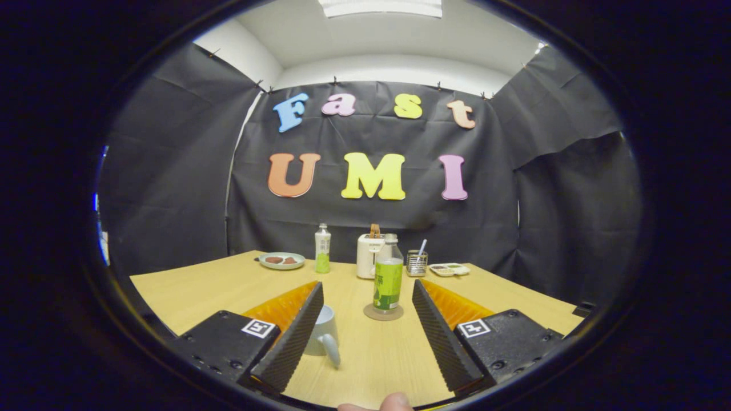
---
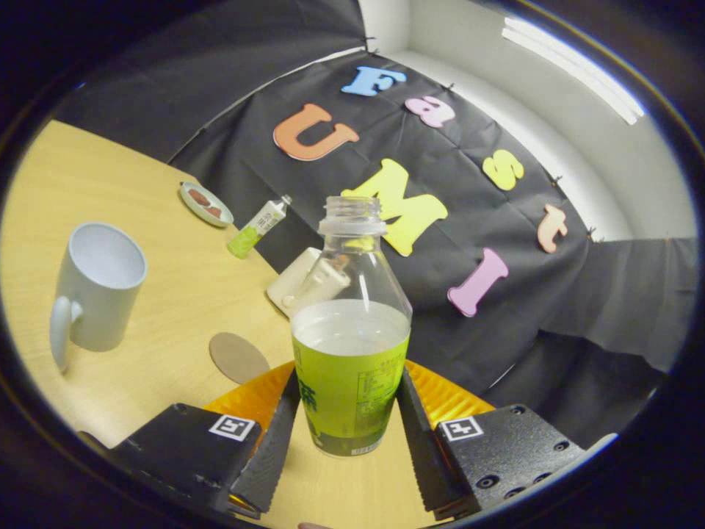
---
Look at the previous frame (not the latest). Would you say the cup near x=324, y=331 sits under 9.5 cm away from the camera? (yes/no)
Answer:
no
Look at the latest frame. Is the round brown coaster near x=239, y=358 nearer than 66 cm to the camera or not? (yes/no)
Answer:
yes
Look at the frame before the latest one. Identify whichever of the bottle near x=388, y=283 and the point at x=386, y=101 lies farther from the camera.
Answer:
the point at x=386, y=101
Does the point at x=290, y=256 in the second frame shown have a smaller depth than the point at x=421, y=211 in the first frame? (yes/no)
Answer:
yes
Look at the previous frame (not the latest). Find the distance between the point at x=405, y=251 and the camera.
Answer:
91.7 cm
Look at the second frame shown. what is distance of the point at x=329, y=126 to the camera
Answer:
81.0 cm
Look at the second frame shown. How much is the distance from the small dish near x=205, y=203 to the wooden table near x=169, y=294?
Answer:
45.8 cm
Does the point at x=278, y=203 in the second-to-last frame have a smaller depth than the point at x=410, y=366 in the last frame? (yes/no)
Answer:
no
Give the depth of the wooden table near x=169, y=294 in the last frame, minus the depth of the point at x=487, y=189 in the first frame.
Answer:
-65.1 cm
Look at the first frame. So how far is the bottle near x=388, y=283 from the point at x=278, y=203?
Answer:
82.9 cm
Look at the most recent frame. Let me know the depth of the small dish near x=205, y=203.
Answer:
59.0 cm
